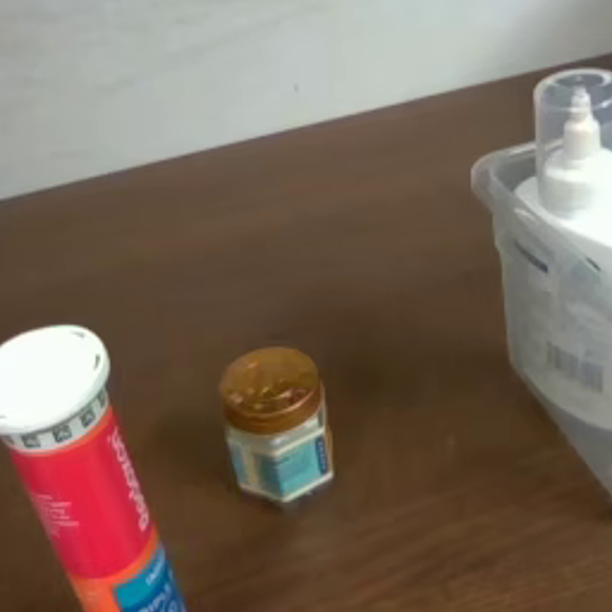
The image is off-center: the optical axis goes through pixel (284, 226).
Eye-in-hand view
Output the position of the small amber jar relative to the camera: x, y, z in centimeters, axes x right, y down, z forward.
(-0.4, 5.8, 29.3)
Taking the camera as the origin, where is the white bottle? Express it as x, y, z in centimeters along x right, y down, z forward.
(10.8, 4.8, 26.7)
